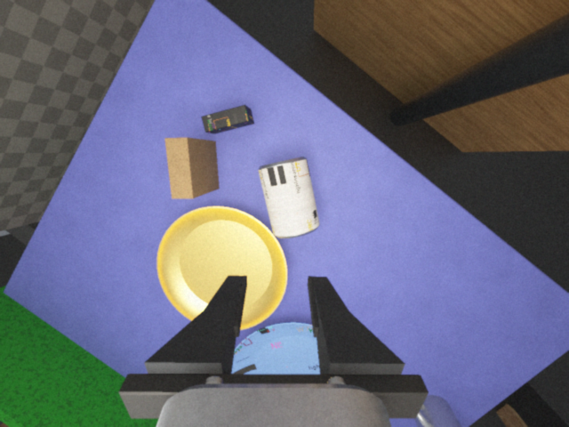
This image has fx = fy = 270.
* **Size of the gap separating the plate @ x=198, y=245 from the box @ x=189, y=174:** 2.5 centimetres
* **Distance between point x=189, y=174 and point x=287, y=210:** 13.8 centimetres
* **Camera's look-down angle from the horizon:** 76°
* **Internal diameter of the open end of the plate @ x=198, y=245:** 22.2 centimetres
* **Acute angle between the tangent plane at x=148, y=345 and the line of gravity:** 90°
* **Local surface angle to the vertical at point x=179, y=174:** 90°
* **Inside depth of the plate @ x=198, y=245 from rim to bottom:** 2.4 centimetres
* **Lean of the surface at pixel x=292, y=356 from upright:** 90°
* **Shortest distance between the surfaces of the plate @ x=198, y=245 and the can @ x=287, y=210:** 0.5 centimetres
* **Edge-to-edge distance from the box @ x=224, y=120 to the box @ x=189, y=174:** 1.1 centimetres
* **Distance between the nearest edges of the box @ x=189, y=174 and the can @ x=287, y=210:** 7.6 centimetres
